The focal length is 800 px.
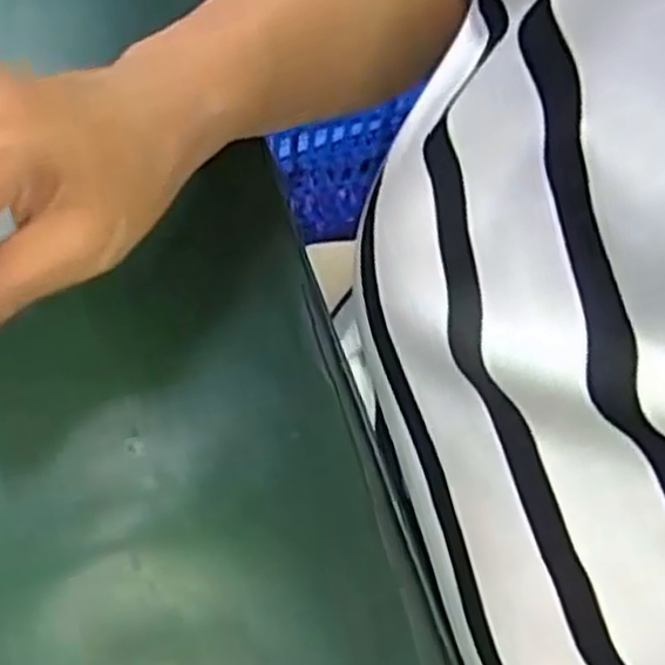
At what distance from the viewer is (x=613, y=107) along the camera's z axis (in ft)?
0.707

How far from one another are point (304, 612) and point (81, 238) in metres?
0.161

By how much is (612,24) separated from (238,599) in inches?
8.40

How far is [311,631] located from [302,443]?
0.074 meters

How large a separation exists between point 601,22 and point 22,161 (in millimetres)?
151

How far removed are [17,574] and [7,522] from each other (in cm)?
2.0

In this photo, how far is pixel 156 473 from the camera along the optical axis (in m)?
0.302

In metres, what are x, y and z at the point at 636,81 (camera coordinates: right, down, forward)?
(0.067, -0.054, 0.211)

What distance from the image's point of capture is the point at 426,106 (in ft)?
0.949

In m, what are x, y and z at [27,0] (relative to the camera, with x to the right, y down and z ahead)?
(-0.140, -0.145, 0.374)

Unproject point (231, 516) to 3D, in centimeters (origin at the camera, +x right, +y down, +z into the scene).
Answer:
(-4.0, 7.4, 30.4)

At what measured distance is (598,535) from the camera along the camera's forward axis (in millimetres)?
213

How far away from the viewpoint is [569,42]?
0.228 metres

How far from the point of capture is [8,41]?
1.215ft

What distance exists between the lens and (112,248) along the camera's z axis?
0.253 m

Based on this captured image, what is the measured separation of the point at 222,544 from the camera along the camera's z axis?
300 millimetres

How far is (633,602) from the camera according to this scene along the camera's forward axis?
8.15 inches

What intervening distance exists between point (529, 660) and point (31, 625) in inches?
6.86
